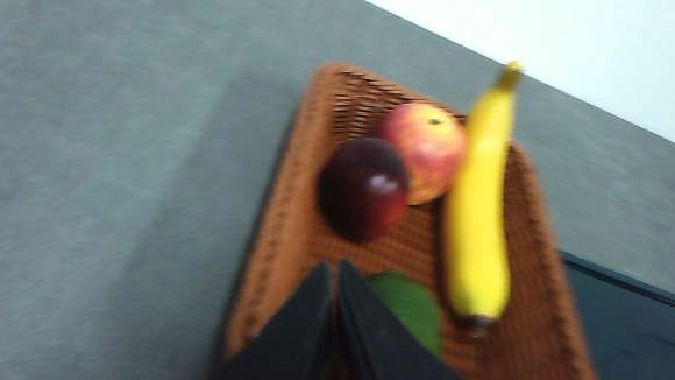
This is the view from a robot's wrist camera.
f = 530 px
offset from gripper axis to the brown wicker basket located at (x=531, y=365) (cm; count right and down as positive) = (11.4, 15.7)
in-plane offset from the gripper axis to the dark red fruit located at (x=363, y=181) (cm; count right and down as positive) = (1.7, 6.5)
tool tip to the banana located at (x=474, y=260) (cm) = 24.6
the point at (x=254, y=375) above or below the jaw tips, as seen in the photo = below
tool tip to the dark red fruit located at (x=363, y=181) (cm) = 21.3
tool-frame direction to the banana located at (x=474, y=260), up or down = down
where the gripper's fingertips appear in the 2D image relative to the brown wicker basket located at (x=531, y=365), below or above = above
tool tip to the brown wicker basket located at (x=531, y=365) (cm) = 24.1
